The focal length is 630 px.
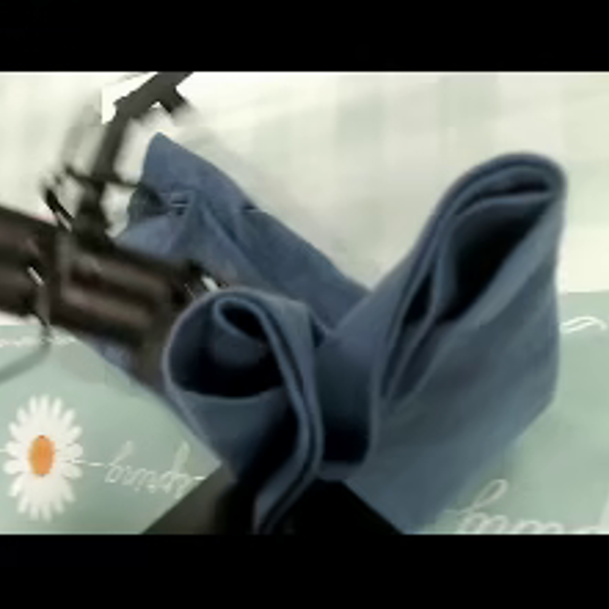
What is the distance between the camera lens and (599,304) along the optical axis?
0.374 m

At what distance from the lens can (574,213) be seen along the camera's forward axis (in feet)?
1.290

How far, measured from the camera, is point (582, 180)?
395 mm

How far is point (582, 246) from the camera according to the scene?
15.23 inches

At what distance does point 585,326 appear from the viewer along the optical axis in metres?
0.374

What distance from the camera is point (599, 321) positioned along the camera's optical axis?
1.218 ft

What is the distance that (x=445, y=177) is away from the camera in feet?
1.451

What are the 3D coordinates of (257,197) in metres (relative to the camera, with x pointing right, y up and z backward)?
(-0.038, 0.087, -0.518)

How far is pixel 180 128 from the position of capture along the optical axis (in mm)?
579

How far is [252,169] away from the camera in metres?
0.527
